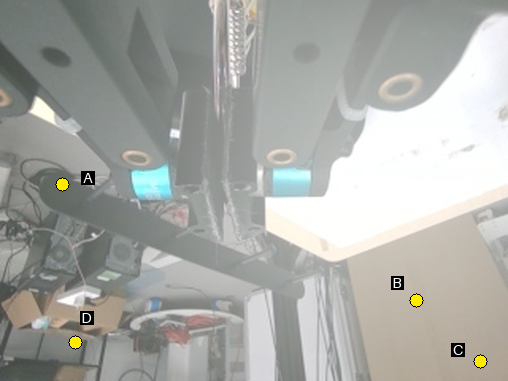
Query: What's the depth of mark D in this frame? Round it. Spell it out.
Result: two hundred eighty-eight centimetres
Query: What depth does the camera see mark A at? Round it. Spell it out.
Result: twenty-one centimetres
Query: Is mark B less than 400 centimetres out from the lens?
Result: yes
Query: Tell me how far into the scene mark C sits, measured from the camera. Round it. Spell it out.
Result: one hundred forty-nine centimetres
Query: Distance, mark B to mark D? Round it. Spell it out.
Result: two hundred sixty-eight centimetres
